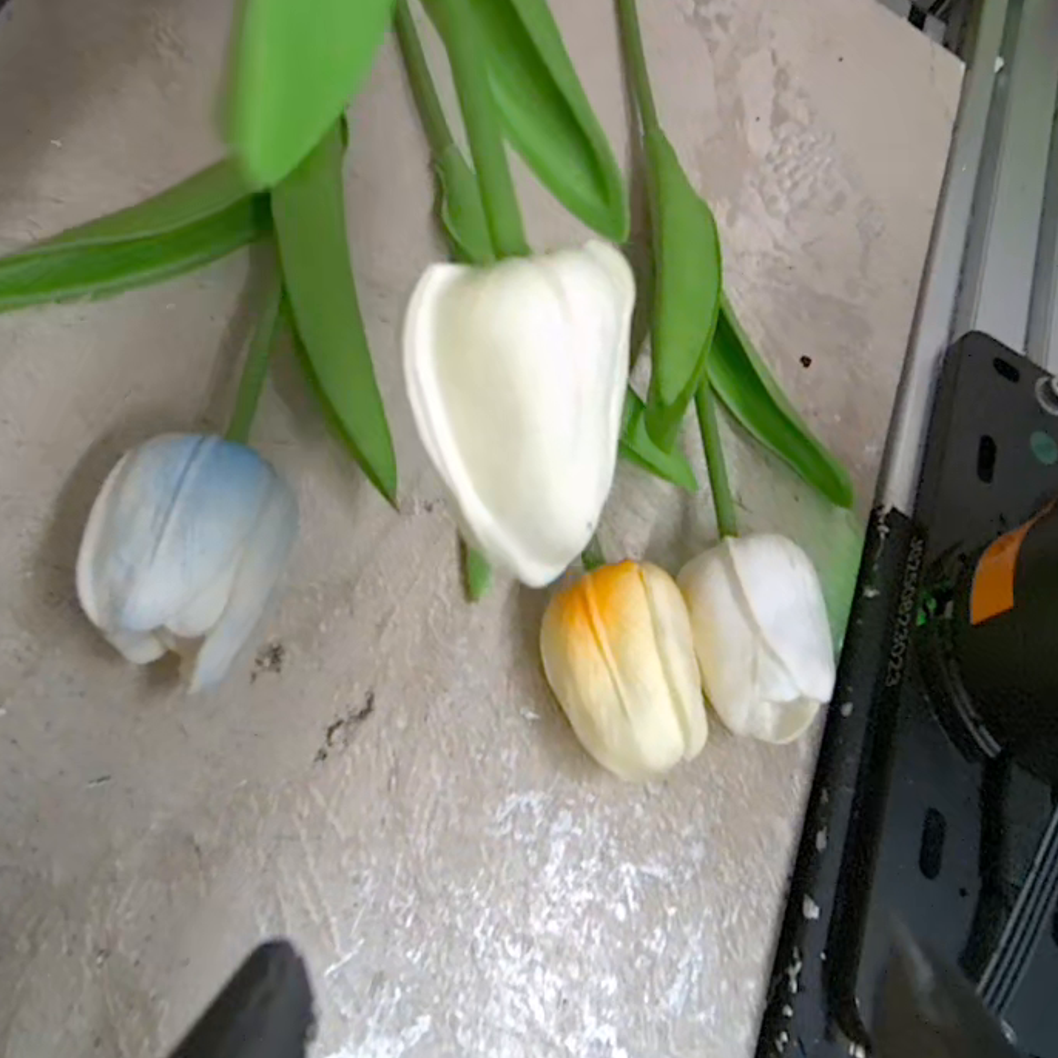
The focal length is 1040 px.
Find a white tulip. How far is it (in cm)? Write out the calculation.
Position in the image: (523, 398)
Edges: (517, 258), (517, 580)
Apparent span = 580 − 258 = 322 px
Real span ≈ 4.5 cm
Depth = focal length × real span ÷ apparent span = 1040 × 4.5 ÷ 322 = 14.5 cm
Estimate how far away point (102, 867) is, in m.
0.195
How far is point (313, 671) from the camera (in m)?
0.223
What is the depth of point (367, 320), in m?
0.262
